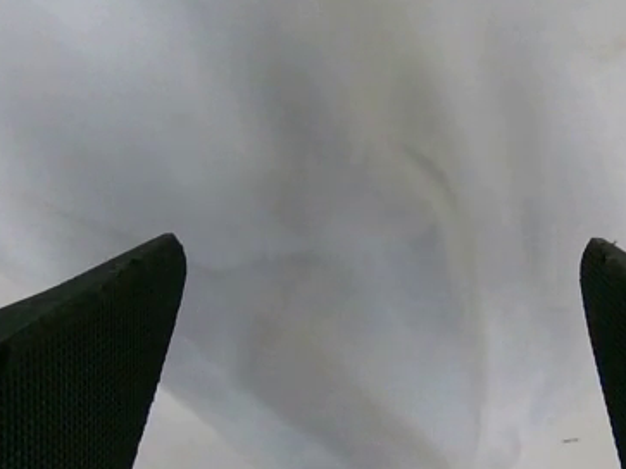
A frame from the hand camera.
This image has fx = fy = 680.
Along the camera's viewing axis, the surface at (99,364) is 5in out.
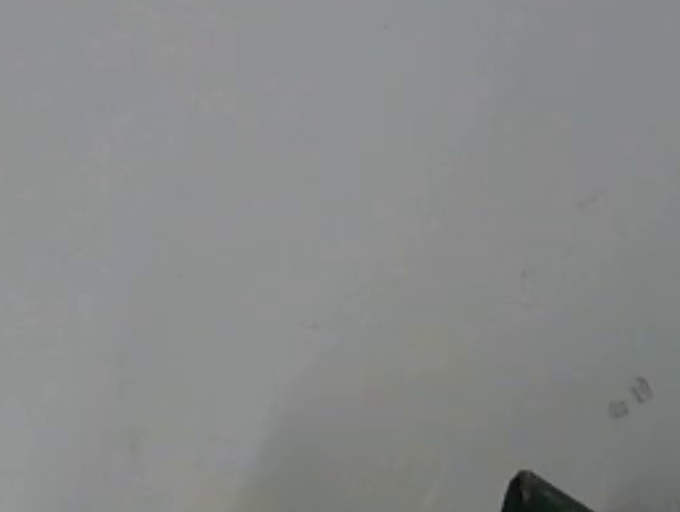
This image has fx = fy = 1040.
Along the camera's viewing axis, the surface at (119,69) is 10in out.
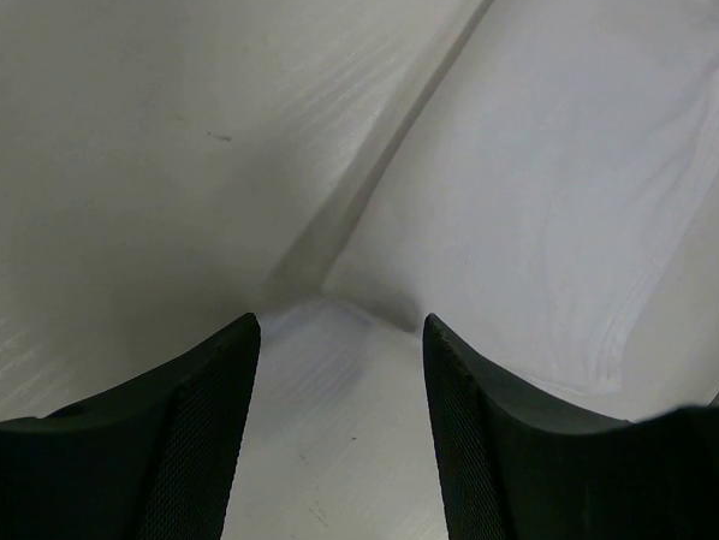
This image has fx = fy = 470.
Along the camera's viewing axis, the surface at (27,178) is 4in out.
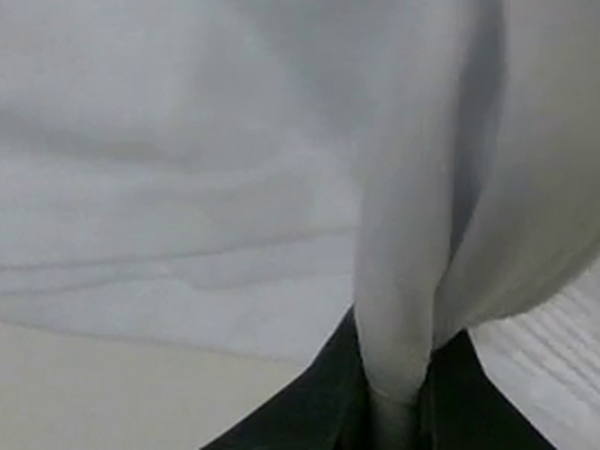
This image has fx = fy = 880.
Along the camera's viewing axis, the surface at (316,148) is 7in out.
